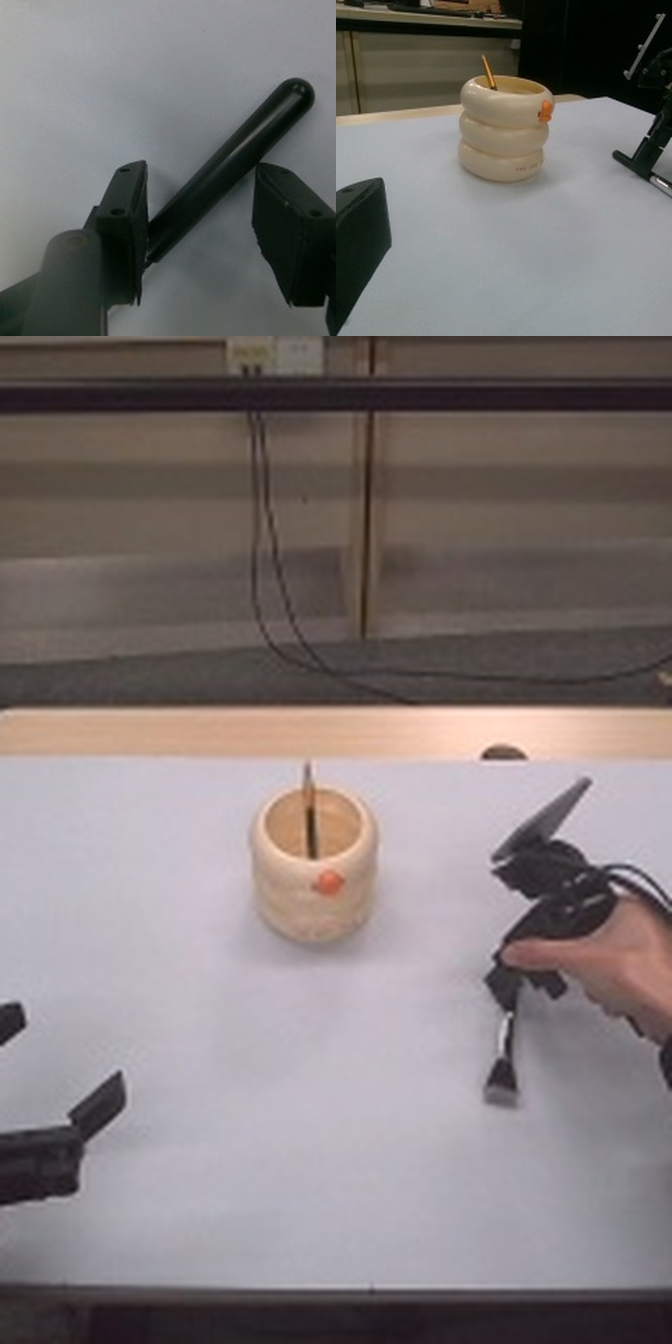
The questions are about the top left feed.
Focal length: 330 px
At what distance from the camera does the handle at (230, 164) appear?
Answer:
Estimated at 4.0 inches.
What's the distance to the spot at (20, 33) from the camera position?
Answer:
I'd estimate 4.7 inches.
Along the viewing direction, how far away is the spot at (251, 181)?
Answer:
Its depth is about 4.3 inches.
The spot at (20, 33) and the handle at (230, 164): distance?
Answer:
Approximately 3.6 inches.
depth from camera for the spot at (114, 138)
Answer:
It's about 4.6 inches away.
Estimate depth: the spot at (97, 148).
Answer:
About 4.7 inches from the camera.
